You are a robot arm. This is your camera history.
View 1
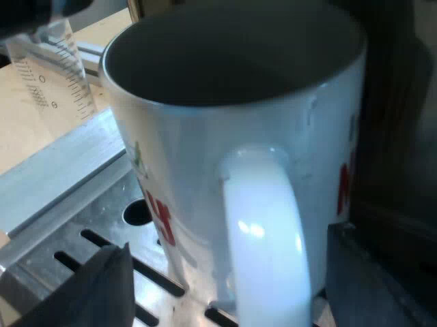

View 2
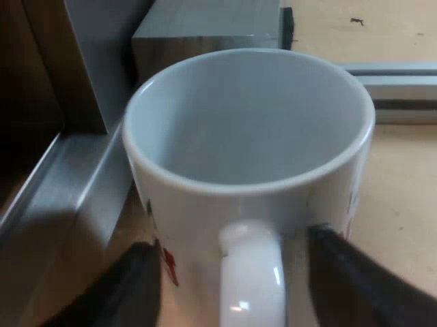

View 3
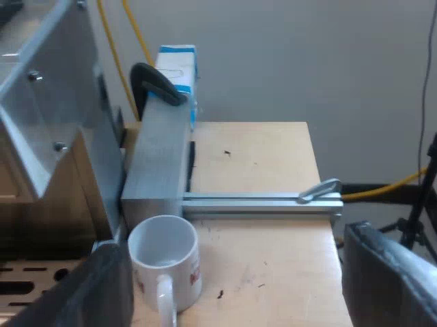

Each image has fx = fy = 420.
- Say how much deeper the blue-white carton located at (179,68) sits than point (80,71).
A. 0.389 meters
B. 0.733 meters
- A
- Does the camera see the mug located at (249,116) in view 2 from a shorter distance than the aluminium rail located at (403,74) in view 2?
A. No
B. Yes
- B
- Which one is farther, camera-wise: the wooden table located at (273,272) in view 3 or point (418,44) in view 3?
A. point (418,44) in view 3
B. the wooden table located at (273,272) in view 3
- A
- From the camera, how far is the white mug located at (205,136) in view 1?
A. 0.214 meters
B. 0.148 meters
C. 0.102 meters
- C
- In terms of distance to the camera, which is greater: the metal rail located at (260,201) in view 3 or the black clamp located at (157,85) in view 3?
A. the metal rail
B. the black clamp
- B
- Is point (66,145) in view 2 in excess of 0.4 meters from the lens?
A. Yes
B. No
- B
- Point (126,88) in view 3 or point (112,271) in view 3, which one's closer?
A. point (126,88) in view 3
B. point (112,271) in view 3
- B
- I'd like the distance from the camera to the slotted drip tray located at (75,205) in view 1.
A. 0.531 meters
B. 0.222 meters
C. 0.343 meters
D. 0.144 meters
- B
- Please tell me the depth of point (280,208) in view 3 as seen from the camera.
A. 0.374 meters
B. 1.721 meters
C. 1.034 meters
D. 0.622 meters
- D
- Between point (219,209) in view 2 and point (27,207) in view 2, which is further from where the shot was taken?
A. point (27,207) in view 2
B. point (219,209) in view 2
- A
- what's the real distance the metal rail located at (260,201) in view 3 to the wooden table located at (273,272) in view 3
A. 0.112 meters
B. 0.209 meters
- A
